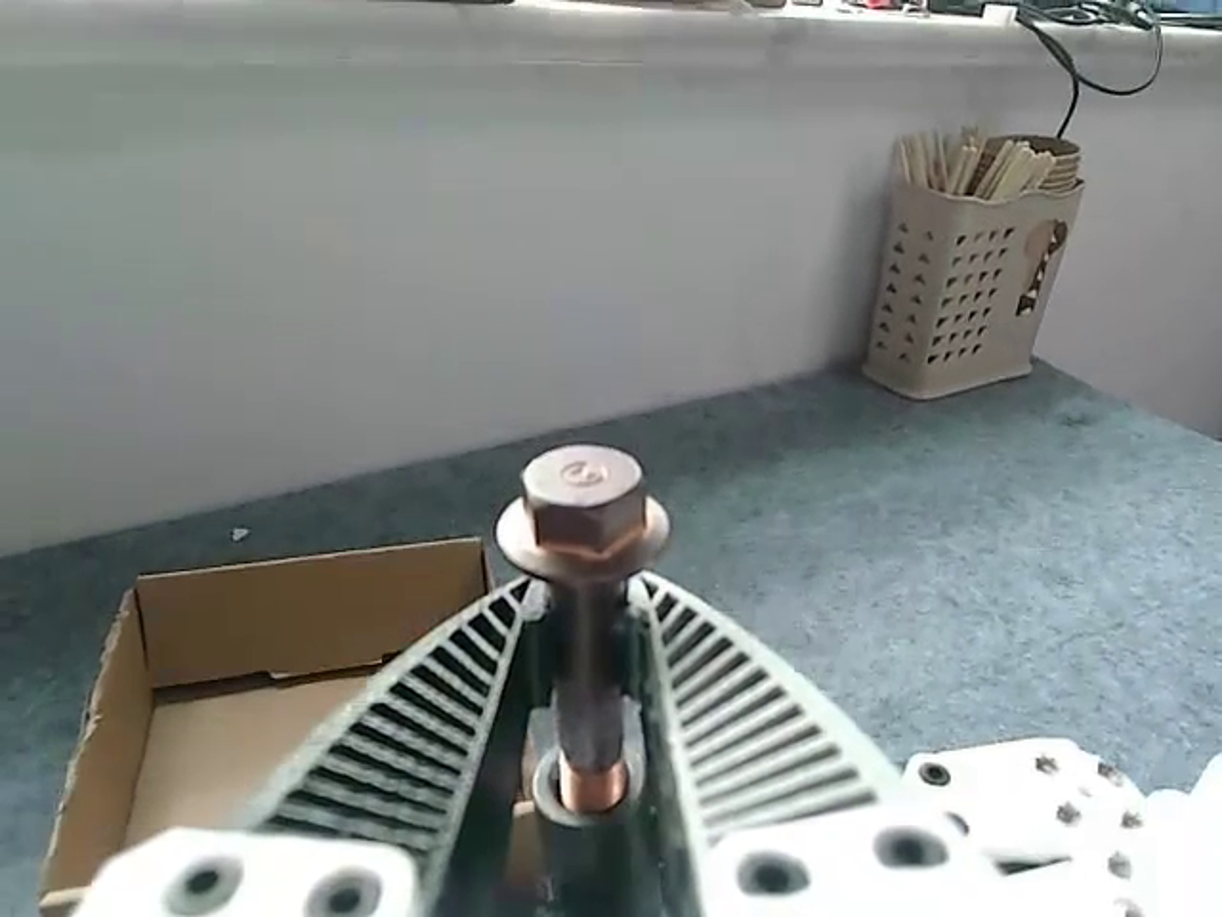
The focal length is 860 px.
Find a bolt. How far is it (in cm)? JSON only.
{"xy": [583, 491], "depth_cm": 11.0}
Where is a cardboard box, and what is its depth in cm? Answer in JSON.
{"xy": [226, 660], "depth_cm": 37.7}
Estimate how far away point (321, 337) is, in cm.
49.9
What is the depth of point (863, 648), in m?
0.432
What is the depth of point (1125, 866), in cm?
12.9
